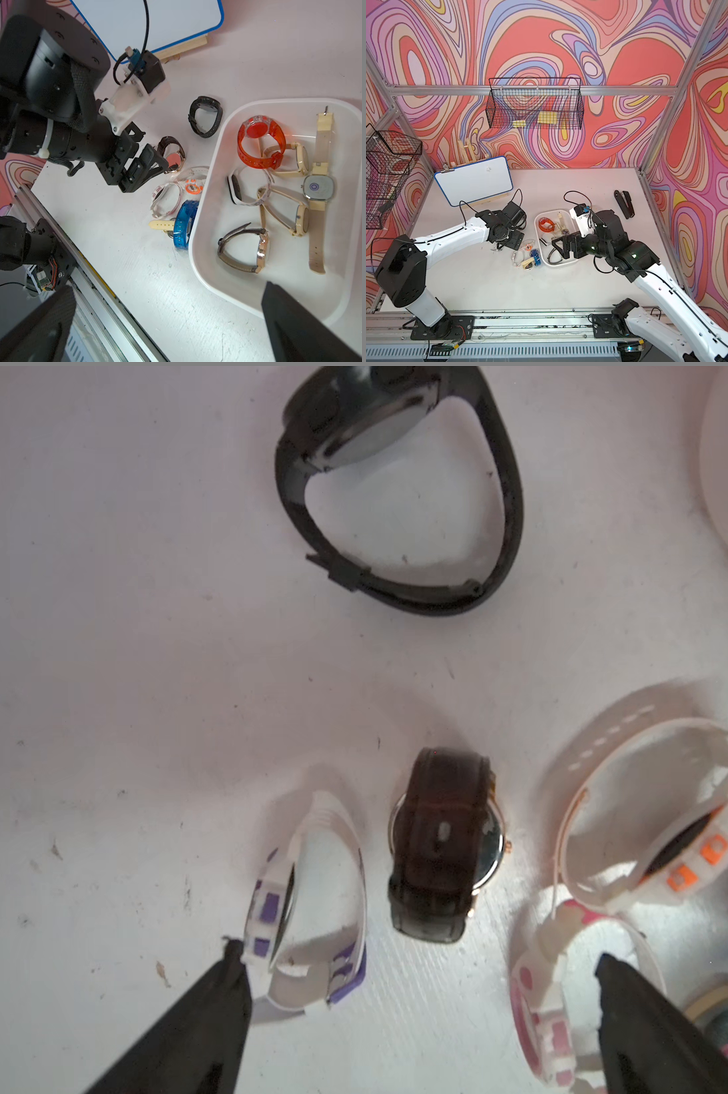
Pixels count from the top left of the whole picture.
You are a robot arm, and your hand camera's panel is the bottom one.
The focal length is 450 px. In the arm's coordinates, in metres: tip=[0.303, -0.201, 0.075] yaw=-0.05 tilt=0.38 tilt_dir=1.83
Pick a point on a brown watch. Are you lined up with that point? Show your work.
Brown watch: pixel (440, 844)
Going straight down, the gripper lands at: (438, 864)
Gap right in the picture ~ 0.005 m
Gap up in the picture ~ 0.028 m
Picture right, in the arm's axes = (cos(yaw), sin(yaw)) = (cos(-0.05), sin(-0.05)) = (0.999, -0.050)
Picture up, in the arm's axes = (-sin(yaw), cos(yaw)) = (0.050, 0.999)
Move = gap right * picture right + gap up * picture up = 0.005 * (0.999, -0.050) + 0.028 * (0.050, 0.999) = (0.006, 0.028) m
Goal = tip + move = (0.303, -0.201) + (0.006, 0.028) = (0.309, -0.173) m
Distance to move = sqrt(0.006**2 + 0.028**2) = 0.029 m
Lined up (within 0.02 m)? 0.029 >= 0.02, so no
